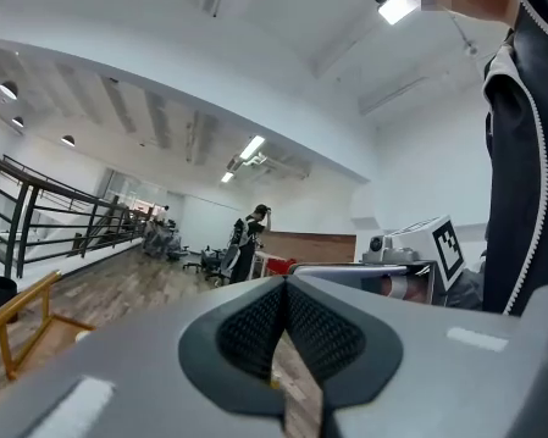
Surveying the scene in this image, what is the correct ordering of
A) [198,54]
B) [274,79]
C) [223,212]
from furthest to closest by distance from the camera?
1. [223,212]
2. [274,79]
3. [198,54]

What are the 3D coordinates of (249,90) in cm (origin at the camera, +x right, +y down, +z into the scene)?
(-25.6, -126.3, 155.0)

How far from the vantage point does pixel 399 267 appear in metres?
0.15

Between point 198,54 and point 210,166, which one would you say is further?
point 210,166

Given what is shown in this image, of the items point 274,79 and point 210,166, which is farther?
point 210,166

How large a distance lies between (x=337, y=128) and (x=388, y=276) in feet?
7.61

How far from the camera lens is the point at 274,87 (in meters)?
1.67

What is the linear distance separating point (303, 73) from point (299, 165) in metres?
2.50

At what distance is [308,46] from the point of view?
65.43 inches

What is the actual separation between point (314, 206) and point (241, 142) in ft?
8.10

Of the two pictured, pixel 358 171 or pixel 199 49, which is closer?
pixel 199 49

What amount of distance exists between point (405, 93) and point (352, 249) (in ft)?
7.80

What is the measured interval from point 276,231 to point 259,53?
3.94 meters

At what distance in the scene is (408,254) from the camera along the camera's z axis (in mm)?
164

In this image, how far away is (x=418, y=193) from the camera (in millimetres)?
1808

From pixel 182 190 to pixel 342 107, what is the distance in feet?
18.91

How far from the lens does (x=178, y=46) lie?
122.6 centimetres

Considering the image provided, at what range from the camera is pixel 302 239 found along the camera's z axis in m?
3.98

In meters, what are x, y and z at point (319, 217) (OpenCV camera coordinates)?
(0.876, -0.014, 3.531)

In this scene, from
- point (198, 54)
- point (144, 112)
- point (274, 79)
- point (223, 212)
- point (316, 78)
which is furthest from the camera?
point (223, 212)

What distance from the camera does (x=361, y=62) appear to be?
1.62 m

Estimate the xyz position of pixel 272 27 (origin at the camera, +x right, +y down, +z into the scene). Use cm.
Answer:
(-3.9, -225.0, 148.1)

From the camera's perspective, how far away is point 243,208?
20.893ft
